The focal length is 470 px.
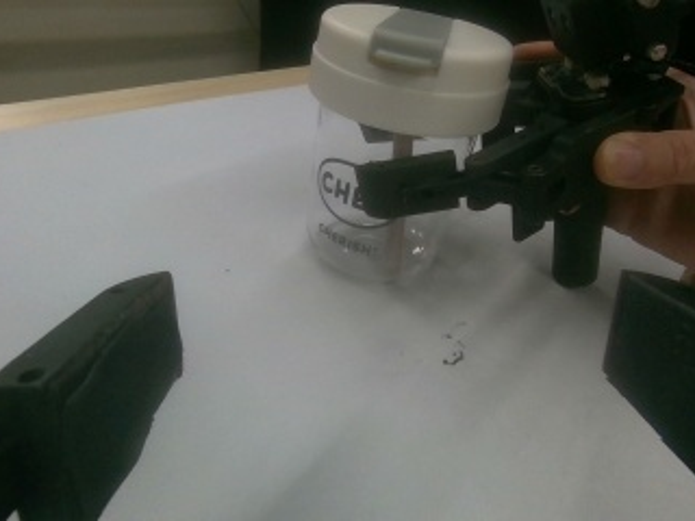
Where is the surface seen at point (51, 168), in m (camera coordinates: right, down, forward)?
(-0.180, -0.056, 0.283)

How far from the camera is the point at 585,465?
17.7 centimetres

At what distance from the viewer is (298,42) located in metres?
1.412

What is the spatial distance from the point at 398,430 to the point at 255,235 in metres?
0.134

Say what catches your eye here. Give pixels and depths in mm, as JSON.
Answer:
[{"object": "cream lid", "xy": [409, 68], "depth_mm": 163}, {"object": "jar", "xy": [411, 98], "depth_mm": 168}]

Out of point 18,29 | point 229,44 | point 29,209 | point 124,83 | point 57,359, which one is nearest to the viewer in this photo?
point 57,359

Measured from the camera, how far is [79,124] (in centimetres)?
33.1

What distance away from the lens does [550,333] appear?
23.3 cm

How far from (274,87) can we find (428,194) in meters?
0.389

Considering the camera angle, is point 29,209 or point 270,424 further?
point 29,209

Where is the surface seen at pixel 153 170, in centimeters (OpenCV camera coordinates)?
(-12.4, -5.7, 29.9)

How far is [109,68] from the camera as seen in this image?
1.407 metres

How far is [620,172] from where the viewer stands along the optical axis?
164mm

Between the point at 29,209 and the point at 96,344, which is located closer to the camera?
the point at 96,344

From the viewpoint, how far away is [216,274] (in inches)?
9.08

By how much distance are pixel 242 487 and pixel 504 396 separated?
111 mm

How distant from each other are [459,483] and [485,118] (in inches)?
5.28

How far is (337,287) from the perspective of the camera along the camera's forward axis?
236 mm
